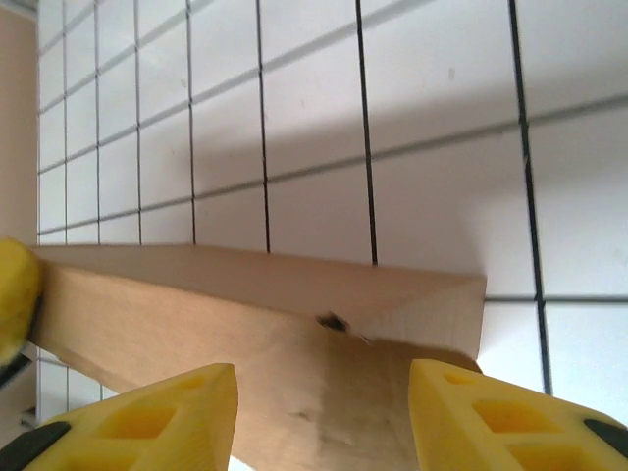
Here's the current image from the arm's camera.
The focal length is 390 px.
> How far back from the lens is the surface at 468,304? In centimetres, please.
about 19.8 cm
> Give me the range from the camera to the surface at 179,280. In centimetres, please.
about 16.3 cm
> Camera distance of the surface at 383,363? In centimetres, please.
about 10.1 cm
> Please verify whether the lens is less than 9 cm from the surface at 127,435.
yes
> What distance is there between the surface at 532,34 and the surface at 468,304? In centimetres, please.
about 15.7 cm
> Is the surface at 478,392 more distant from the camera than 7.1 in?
no
